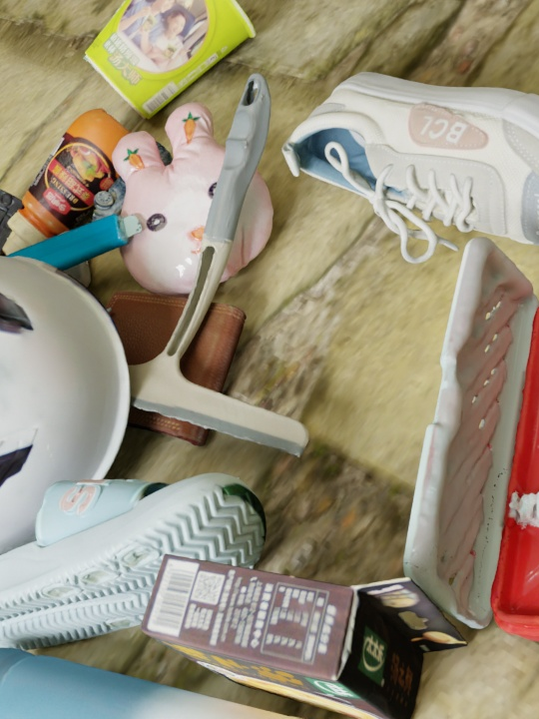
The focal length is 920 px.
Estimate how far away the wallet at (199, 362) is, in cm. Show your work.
Edges: (176, 296), (176, 438)
Real size ≈ 10.2 cm
Apparent size = 438 - 296 = 142 px
Distance = focal length * real size / apparent size = 920 * 10.2 / 142 = 66.1 cm
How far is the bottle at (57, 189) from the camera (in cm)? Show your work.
Edges: (102, 108), (7, 253)
Real size ≈ 15.0 cm
Apparent size = sqrt((102 - 7)^2 + (253 - 108)^2) = 173 px
Distance = focal length * real size / apparent size = 920 * 15.0 / 173 = 79.8 cm
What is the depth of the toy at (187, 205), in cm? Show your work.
Edges: (187, 102), (187, 295)
Real size ≈ 14.7 cm
Apparent size = 295 - 102 = 193 px
Distance = focal length * real size / apparent size = 920 * 14.7 / 193 = 70.1 cm
